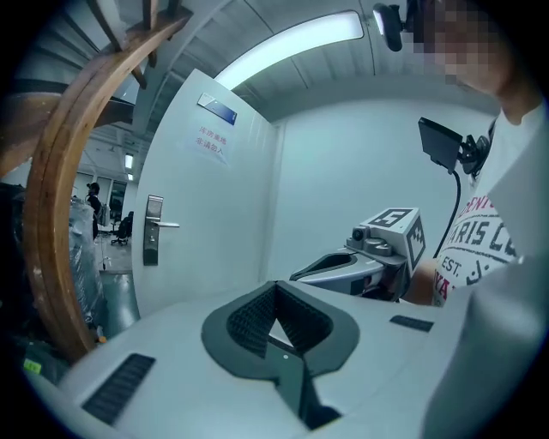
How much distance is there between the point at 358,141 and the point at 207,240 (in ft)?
4.02

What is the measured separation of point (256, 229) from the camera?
1.04 m

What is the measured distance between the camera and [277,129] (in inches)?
44.96

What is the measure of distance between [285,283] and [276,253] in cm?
96.9

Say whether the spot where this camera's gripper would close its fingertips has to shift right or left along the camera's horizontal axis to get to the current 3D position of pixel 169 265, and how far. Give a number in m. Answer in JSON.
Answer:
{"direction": "left", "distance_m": 0.564}

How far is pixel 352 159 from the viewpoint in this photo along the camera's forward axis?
0.78m

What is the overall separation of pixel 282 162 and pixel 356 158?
23.41 inches

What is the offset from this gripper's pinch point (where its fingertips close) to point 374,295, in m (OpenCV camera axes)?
(0.118, 0.042, 0.017)

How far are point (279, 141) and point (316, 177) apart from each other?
55.7 centimetres

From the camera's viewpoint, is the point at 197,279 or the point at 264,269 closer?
the point at 197,279

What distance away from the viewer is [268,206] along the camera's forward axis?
1121 millimetres

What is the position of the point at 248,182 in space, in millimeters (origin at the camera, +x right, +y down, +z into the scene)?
(-200, -284, 932)

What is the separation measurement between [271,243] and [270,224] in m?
0.16

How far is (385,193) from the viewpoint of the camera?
65.9 cm

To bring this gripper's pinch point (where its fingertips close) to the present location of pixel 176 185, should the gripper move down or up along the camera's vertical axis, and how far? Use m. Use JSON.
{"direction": "up", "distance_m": 0.231}

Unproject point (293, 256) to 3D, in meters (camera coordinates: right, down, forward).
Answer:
(0.142, 0.281, 0.963)

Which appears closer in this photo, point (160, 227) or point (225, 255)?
point (160, 227)

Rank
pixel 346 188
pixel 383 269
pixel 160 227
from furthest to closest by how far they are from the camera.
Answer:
pixel 346 188, pixel 160 227, pixel 383 269

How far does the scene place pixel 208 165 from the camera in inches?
27.00

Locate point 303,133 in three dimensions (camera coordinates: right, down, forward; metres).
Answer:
(0.243, -0.758, 0.991)

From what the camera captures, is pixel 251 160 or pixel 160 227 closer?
pixel 160 227

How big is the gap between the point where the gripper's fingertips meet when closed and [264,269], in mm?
1062

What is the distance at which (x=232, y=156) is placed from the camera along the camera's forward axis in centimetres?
80.1

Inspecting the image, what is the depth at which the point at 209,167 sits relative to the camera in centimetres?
69.1

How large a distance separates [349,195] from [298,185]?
39.0 centimetres

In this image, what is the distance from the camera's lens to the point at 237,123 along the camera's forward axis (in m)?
0.79

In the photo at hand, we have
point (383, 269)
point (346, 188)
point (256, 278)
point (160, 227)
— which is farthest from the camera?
point (256, 278)
